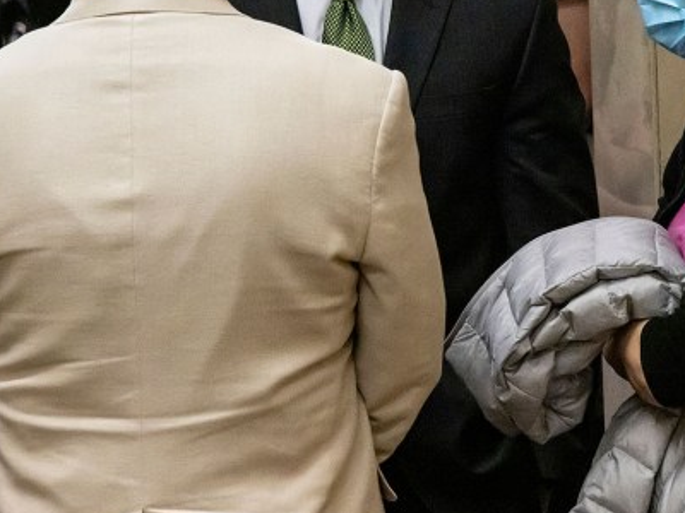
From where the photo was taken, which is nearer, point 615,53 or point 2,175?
point 2,175

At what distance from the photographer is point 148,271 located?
198cm

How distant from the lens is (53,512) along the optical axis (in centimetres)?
205

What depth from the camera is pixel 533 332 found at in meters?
2.51

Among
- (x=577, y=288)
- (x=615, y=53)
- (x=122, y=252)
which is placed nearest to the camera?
(x=122, y=252)

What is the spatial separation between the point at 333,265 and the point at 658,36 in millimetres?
778

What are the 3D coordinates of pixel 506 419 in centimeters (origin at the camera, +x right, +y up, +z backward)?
(21, -21, -261)

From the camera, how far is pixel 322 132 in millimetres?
1989

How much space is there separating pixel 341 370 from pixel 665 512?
624 mm

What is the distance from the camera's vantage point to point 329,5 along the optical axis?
2.86 meters

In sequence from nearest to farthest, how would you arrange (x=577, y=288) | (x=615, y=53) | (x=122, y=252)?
(x=122, y=252)
(x=577, y=288)
(x=615, y=53)

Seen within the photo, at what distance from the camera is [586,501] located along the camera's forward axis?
2.59m

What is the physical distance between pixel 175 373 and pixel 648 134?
1532mm

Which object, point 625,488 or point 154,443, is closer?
point 154,443

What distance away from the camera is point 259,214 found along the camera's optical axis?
198 cm

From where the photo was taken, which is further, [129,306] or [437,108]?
[437,108]

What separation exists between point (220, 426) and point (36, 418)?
0.19 meters

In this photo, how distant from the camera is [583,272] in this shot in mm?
2486

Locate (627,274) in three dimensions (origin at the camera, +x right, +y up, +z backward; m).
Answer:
(0.36, -0.02, -2.52)

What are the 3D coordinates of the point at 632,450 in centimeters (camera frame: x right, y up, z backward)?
(37, -25, -258)

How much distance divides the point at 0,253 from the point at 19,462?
222mm

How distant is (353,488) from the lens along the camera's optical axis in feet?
6.91

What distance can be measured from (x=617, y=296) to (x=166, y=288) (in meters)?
0.72
